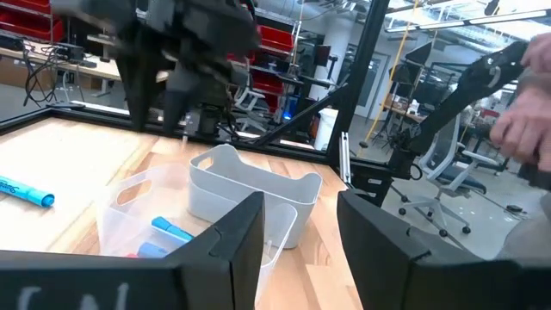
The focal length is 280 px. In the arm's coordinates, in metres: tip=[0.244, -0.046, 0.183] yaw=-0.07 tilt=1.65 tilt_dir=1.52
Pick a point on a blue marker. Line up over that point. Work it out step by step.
Blue marker: at (25, 191)
Where the gripper would land: below the picture
Offset right in the picture ≈ -0.307 m
Offset up in the picture ≈ 0.235 m
Picture right, in the arm's axes = (cos(yaw), sin(yaw)) = (cos(-0.07), sin(-0.07)) = (0.998, -0.070)
Picture up, in the arm's axes = (-sin(yaw), cos(yaw)) = (0.070, 0.998)
Move = offset right × picture right + offset up × picture up = -0.307 × (0.998, -0.070) + 0.235 × (0.070, 0.998) = (-0.290, 0.256) m
Target = tip + move = (0.244, -0.046) + (-0.290, 0.256) = (-0.046, 0.210) m
Length of the move = √((-0.290)² + 0.256²) = 0.387 m
Lined up before moving (within 0.02 m)? 0.387 ≥ 0.02, so no
